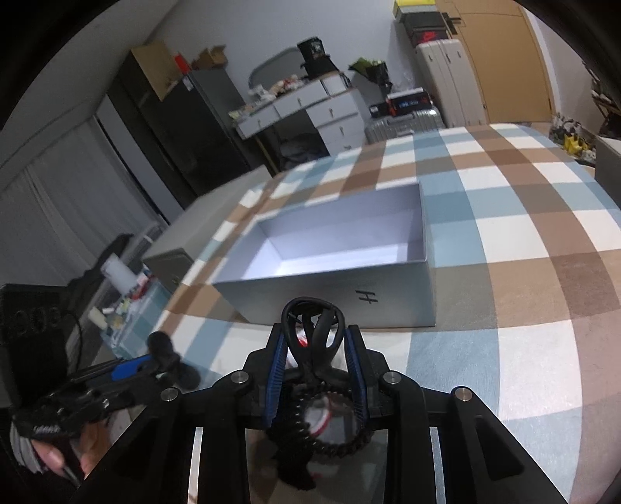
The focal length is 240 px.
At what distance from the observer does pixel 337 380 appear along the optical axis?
10.9cm

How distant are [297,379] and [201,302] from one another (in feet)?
0.897

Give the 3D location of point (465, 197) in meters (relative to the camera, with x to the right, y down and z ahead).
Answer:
(0.173, -0.084, 0.233)

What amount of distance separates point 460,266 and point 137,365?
0.277 m

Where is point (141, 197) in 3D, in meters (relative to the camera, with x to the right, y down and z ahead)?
(-2.423, -0.991, 2.531)

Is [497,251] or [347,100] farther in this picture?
[347,100]

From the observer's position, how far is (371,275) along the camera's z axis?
0.134m

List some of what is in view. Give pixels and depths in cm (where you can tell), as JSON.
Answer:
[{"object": "thin black looped hair accessory", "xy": [313, 330]}, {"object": "black beaded bracelet", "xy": [330, 427]}, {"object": "grey open box", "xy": [342, 252], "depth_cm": 25.8}]

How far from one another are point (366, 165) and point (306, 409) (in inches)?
16.65

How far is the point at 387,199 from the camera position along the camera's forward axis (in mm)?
197

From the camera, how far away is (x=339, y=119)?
4.597 feet

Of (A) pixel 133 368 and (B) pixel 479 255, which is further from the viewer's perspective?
(B) pixel 479 255

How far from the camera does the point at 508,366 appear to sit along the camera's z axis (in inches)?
4.11

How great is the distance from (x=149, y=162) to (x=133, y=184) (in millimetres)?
547

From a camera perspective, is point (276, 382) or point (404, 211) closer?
point (276, 382)

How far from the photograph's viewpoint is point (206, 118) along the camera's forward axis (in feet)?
5.115

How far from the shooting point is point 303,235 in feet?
0.850

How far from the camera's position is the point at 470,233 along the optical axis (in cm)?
19.4
